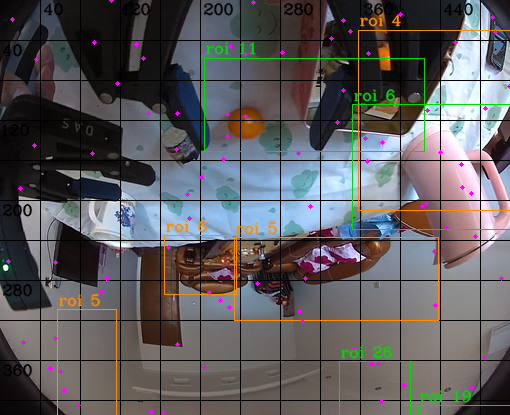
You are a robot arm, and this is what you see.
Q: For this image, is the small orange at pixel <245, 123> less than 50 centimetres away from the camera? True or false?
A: true
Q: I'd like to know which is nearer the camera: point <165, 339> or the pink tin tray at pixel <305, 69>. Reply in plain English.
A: The pink tin tray at pixel <305, 69> is nearer the lens.
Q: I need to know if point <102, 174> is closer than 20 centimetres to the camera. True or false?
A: true
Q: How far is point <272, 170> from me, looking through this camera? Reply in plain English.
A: Depth: 31.2 centimetres.
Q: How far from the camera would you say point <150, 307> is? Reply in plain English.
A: Point <150, 307> sits about 311.2 centimetres away.
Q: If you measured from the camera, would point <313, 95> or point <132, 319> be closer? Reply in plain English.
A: The nearer one is point <313, 95>.
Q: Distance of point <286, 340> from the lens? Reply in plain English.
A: 363.2 centimetres, roughly.
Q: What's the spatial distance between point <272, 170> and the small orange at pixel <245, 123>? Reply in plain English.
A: Around 12.6 centimetres.
